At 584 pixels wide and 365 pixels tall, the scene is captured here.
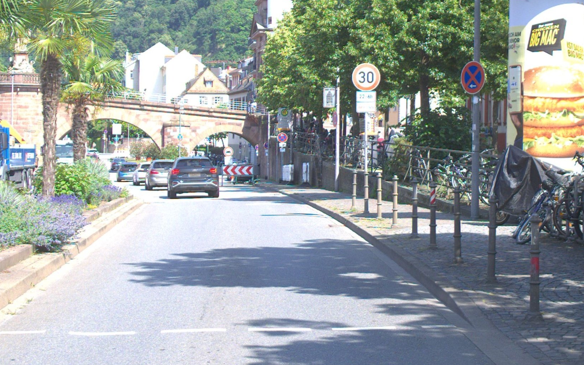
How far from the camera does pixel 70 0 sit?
22739 mm

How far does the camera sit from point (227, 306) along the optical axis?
1190 centimetres

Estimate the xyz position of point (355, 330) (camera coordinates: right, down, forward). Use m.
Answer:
(0.53, 1.22, 10.11)

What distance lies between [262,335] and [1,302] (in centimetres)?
278

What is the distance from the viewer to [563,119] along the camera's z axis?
2044 cm

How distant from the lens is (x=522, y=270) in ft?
44.4

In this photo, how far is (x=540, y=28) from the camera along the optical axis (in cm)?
2053

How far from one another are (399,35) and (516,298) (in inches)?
842

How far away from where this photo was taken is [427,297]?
12.3 m

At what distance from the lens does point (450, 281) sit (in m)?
12.8

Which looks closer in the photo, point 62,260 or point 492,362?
point 492,362

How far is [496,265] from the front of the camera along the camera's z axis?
46.5ft

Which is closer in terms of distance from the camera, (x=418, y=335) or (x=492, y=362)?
(x=492, y=362)

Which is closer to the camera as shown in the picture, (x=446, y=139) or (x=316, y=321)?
(x=316, y=321)

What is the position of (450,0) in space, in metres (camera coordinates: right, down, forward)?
(4.28, -4.88, 32.89)

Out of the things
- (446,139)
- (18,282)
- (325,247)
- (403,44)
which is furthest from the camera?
(446,139)

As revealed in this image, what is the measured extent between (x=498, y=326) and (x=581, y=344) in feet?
3.62

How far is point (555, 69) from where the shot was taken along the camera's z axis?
67.0 feet

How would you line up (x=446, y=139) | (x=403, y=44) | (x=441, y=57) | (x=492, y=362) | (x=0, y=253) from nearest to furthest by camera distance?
(x=492, y=362) → (x=0, y=253) → (x=403, y=44) → (x=446, y=139) → (x=441, y=57)

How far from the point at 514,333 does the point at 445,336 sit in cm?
65

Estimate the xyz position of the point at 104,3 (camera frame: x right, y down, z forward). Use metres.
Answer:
(-3.58, -3.40, 23.23)

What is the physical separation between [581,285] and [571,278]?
43 cm

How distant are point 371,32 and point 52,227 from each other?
18.0 m
